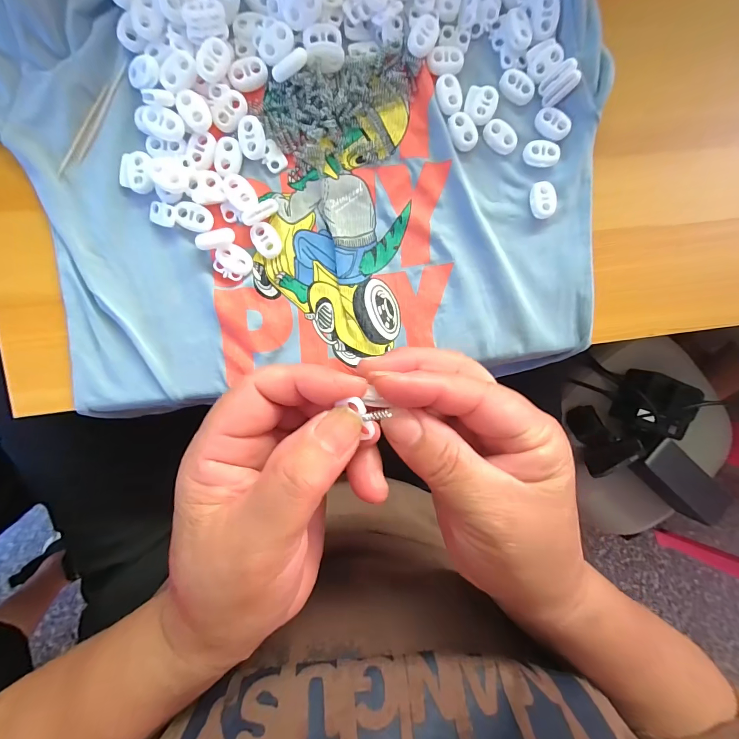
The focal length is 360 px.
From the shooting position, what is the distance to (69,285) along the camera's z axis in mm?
208

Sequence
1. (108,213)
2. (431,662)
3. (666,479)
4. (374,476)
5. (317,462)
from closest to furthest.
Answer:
(317,462) → (374,476) → (431,662) → (108,213) → (666,479)

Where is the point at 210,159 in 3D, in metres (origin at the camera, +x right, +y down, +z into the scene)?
(-0.092, -0.122, 0.209)

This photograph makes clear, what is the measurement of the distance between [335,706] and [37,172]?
0.317 m

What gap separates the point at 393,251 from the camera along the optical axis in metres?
0.226

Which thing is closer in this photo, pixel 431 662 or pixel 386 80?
pixel 431 662

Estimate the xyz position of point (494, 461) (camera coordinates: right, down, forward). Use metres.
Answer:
(0.052, 0.038, 0.150)

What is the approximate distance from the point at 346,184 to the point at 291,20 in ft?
0.294

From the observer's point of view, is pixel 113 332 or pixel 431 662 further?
pixel 113 332

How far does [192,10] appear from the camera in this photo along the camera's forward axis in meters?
0.194

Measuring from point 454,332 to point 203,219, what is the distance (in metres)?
0.166

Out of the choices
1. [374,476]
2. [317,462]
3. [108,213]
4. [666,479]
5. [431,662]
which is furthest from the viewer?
[666,479]

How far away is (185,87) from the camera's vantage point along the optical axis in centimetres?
20.1

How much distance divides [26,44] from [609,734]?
17.77 inches

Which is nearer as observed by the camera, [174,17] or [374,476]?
[374,476]

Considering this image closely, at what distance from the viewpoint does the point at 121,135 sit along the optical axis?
20.7 cm

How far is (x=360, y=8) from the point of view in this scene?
0.206 m

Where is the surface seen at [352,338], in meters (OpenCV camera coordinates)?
(-0.011, -0.019, 0.226)

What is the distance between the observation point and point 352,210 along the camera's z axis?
0.730 feet

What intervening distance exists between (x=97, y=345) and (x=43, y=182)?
9.5cm

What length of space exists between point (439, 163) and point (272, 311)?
0.137 metres

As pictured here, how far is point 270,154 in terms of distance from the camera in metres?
0.214

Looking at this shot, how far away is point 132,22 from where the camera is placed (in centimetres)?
19.5
